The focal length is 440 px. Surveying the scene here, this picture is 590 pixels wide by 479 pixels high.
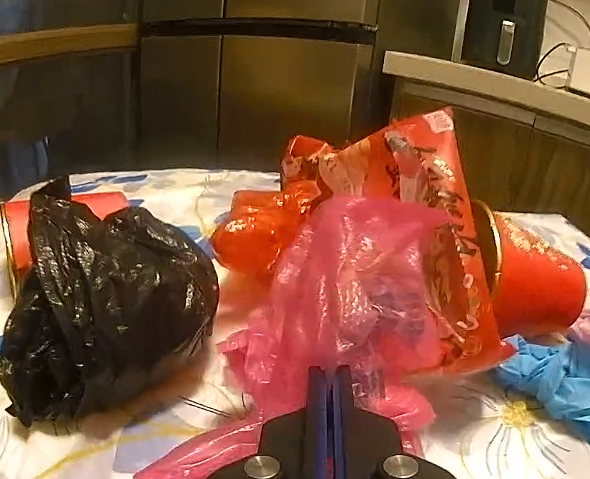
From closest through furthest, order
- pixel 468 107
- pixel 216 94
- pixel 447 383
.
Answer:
pixel 447 383
pixel 468 107
pixel 216 94

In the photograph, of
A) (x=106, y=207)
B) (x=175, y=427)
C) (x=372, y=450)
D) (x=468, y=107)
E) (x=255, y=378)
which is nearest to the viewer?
(x=372, y=450)

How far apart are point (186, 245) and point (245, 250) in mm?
33

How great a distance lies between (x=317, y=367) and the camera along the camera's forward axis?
11.9 centimetres

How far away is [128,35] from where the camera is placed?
3.724 ft

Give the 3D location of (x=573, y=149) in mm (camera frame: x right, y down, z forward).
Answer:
(549, -191, 731)

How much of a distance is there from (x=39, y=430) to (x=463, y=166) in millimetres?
900

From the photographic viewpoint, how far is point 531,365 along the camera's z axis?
7.50 inches

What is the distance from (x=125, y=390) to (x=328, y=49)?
0.814 metres

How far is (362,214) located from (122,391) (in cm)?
11.5

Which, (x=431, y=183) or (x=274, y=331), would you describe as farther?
(x=431, y=183)

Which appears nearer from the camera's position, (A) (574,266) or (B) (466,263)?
(B) (466,263)

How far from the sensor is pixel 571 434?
6.96 inches

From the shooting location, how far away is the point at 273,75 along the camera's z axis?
913mm

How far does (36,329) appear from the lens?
5.66 inches

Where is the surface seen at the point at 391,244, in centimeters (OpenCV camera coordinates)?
(3.0, 0.1, 13.5)

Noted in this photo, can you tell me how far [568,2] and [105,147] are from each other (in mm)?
1510

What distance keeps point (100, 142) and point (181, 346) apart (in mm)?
1259

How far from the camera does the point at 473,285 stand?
15.3cm

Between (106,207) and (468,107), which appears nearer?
(106,207)

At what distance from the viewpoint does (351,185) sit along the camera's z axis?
0.230 meters

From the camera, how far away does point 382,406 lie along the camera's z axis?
0.125 metres

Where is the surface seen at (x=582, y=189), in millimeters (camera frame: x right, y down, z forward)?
(576, -114, 740)
